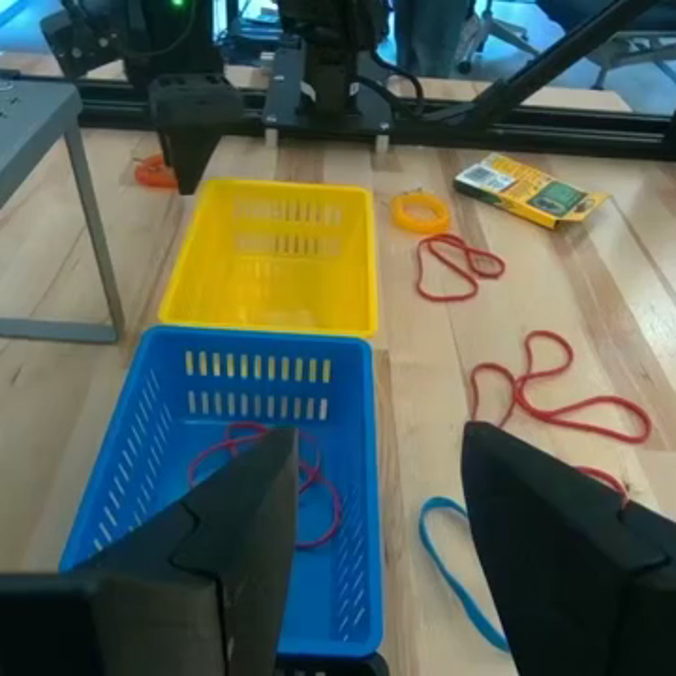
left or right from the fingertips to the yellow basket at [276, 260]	left
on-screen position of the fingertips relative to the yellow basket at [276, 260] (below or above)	below
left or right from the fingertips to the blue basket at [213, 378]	left
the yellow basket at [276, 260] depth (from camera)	442mm
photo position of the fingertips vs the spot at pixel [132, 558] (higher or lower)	higher
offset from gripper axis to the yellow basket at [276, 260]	52mm to the left, then 38mm down
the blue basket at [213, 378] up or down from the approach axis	down
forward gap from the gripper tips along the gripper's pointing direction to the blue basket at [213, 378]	197mm
